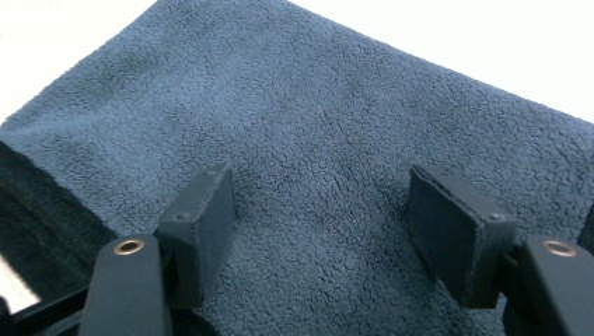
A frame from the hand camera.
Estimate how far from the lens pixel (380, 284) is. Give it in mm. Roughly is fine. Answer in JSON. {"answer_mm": 86}
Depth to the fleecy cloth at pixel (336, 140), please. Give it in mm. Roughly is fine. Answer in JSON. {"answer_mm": 105}
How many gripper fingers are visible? Two gripper fingers are visible.
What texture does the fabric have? The fabric has a soft, fuzzy, fleece-like texture.
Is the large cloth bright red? No, it's greyish blue.
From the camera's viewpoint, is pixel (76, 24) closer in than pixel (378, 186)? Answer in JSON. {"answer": false}
